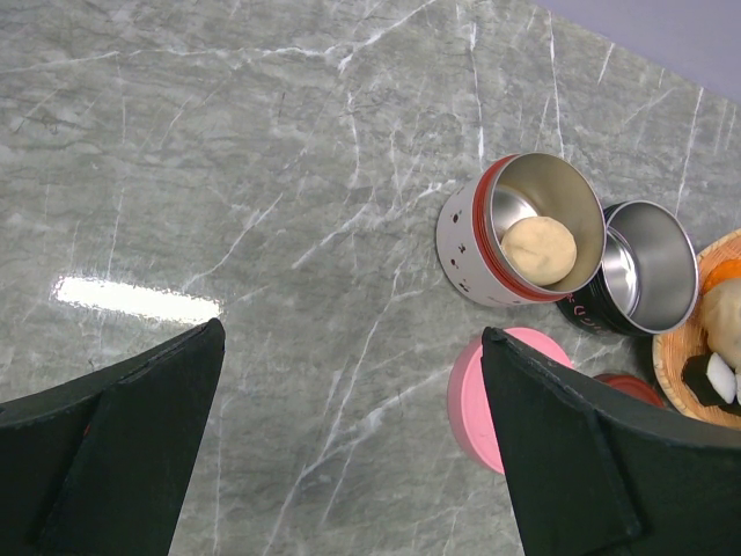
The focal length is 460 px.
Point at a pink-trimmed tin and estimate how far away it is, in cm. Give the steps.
Position in the image: (534, 184)
Endpoints: (437, 238), (604, 220)
Apparent size = sqrt((604 - 437)^2 + (238 - 220)^2) = 168 px
Actual size: about 13.1 cm
Distance from the camera = focal length * actual size / apparent size = 460 * 13.1 / 168 = 35.9 cm
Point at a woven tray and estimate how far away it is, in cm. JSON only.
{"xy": [686, 342], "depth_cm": 47.0}
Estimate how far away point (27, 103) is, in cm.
29.5
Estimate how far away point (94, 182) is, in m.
0.302
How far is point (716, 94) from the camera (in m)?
0.571
